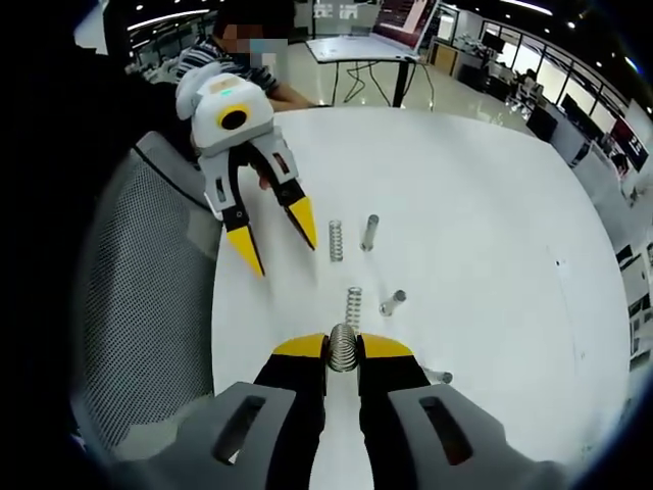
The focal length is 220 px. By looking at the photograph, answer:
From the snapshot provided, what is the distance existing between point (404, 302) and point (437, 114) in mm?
539

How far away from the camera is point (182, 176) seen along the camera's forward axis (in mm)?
231

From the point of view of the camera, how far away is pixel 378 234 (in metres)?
0.284

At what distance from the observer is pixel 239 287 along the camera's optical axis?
24.5 cm

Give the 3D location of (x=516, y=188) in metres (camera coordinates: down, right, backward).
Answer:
(-0.120, 0.410, -0.346)

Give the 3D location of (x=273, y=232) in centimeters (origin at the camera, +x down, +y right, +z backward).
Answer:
(-1.3, -8.2, -28.6)

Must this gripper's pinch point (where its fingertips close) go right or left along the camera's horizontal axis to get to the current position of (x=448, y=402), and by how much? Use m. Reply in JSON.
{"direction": "right", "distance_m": 0.029}

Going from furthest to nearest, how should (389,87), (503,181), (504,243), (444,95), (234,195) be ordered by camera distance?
(444,95) > (389,87) > (503,181) > (504,243) > (234,195)

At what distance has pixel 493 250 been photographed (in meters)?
0.270

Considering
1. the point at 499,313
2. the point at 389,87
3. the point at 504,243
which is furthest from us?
the point at 389,87

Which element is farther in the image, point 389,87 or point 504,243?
point 389,87

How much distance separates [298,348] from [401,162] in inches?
14.25

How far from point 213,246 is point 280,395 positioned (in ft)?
0.945

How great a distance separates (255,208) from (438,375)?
0.314 metres

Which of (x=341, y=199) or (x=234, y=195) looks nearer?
(x=234, y=195)

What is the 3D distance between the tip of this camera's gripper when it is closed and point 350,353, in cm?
2.1

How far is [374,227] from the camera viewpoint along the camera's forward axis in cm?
22.8

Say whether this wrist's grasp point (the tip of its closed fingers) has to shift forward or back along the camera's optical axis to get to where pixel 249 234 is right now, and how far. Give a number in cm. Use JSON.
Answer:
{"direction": "forward", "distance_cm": 6.1}

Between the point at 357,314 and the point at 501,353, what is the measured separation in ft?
0.680

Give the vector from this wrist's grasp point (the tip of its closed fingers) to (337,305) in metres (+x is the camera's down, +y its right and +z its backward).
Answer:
(0.010, -0.001, -0.110)

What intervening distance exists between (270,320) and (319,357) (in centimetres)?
16.4

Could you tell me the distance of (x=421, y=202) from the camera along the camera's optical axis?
31.4 cm

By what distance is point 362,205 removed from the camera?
30.8 cm

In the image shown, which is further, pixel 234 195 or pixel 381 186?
pixel 381 186

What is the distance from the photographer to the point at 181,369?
0.178 metres

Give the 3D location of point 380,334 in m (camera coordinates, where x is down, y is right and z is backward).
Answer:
(0.101, 0.049, -0.217)

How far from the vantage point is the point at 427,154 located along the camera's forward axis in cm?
38.0
